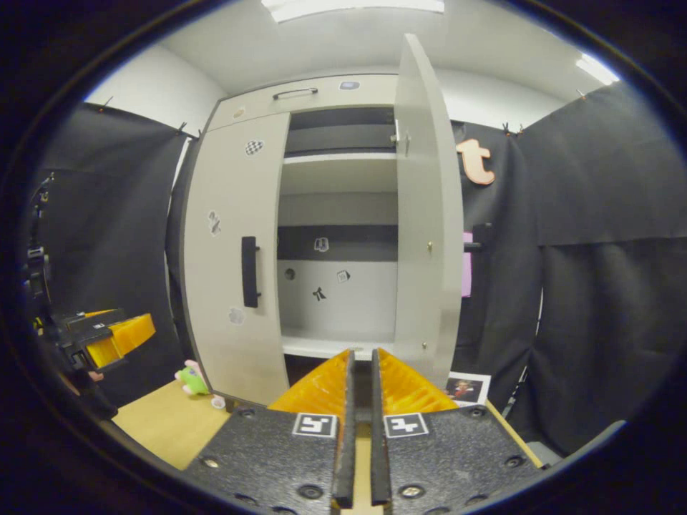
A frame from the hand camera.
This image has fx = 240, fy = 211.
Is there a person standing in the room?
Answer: No, nobody is visible.
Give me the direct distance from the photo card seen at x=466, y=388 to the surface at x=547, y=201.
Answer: ~0.96 m
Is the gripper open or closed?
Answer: Nearly closed, with a narrow gap.
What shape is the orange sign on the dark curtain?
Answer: It is shaped like a lowercase letter t.
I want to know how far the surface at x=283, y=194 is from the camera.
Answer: ~0.72 m
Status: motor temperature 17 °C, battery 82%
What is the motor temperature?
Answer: 17 °C
